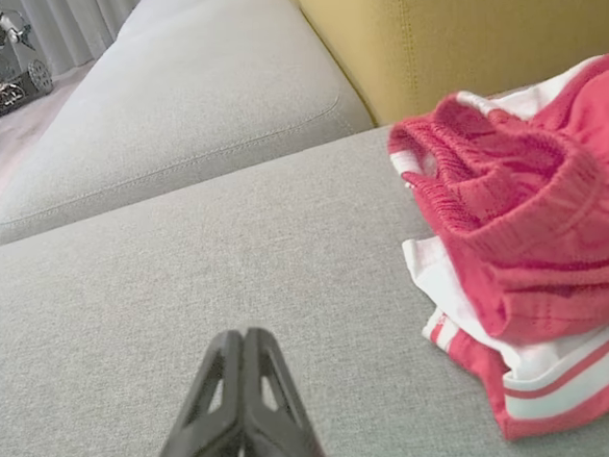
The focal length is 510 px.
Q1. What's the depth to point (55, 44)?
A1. Point (55, 44) sits about 353.7 cm away.

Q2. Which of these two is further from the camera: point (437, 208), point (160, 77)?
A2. point (160, 77)

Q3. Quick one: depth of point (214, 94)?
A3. The depth is 74.3 cm.

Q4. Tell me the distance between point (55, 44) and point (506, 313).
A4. Roughly 400.1 cm.

